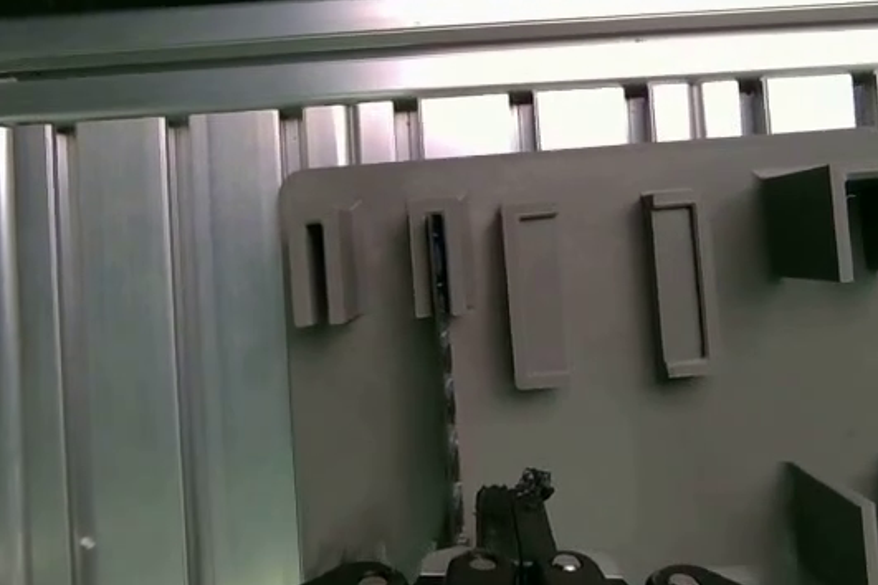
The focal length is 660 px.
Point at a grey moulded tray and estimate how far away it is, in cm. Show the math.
Position in the image: (678, 318)
Edge pixels: (622, 147), (643, 577)
Apparent span = √((643 - 622)² + (577 - 147)²) = 431 px
Physical span ≈ 14.2 cm
Depth = focal length · physical span / apparent span = 660 · 14.2 / 431 = 21.7 cm
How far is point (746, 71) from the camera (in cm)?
22.3
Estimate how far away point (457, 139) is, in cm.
22.1
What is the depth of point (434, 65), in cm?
22.2
